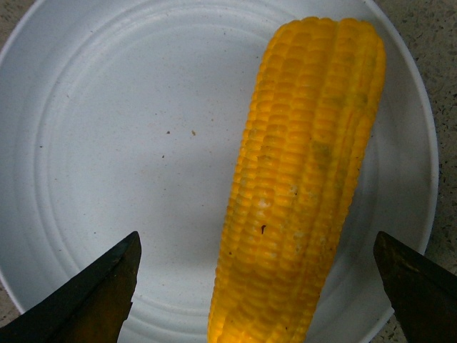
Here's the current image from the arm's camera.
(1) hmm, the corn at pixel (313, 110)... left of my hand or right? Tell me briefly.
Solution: Right, that's it.
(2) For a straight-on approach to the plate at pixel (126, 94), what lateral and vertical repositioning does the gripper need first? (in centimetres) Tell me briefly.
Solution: Move 6.4 cm to the left and 3.0 cm up.
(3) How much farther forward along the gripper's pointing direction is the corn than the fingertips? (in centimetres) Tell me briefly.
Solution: Looks like 1.8 cm.
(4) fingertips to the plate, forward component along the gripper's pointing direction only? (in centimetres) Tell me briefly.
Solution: 8.0 cm in the pointing direction.
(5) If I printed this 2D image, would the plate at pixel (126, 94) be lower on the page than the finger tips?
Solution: No.
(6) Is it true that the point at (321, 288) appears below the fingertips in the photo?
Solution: Yes.
